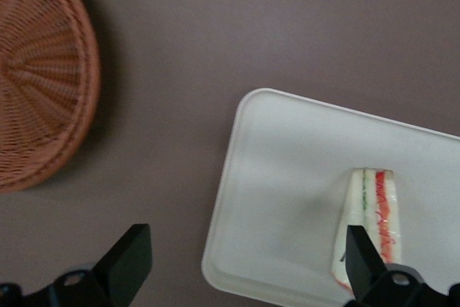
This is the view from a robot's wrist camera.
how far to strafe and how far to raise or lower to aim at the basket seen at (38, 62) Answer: left: 26.4cm, then up: 8.4cm
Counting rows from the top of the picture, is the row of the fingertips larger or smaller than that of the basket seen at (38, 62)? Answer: larger
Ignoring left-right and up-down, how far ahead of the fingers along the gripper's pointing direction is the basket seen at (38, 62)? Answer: approximately 24.0cm
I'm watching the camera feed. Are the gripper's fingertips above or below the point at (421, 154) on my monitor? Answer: below
